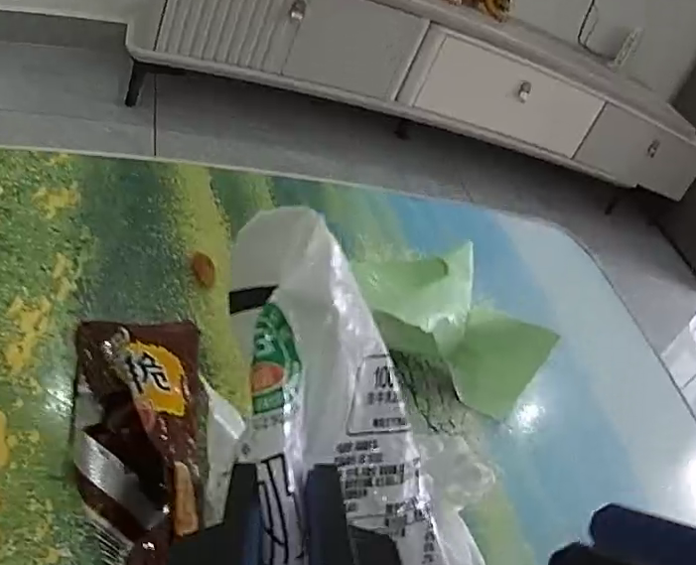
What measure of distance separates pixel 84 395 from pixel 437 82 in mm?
1404

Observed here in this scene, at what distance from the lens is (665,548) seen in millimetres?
192

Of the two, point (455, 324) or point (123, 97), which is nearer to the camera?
point (455, 324)

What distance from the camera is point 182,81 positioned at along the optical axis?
143.6cm

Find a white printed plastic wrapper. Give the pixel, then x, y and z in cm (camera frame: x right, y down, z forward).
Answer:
[344, 388], at (-0.1, 2.4, 13.9)

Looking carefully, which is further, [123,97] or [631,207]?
[631,207]

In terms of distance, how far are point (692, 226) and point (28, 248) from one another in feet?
7.186

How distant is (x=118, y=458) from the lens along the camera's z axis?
167 millimetres

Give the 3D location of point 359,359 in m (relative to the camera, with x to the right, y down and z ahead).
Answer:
(0.003, 0.018, 0.141)

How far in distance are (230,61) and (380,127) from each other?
535mm

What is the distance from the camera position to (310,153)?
1.406m

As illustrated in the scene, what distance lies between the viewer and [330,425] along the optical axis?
5.43 inches

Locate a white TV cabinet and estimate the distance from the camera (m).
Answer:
(393,50), 1.360 m

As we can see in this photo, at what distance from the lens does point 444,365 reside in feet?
0.875

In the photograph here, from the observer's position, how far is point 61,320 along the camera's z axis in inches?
8.65

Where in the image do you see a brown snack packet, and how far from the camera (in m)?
[135, 438], 0.171 m

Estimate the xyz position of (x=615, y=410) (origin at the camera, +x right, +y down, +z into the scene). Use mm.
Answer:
(152, 69, 316)

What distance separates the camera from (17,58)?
1284 millimetres

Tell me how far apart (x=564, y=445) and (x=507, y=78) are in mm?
1388

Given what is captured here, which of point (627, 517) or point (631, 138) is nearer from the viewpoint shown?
point (627, 517)
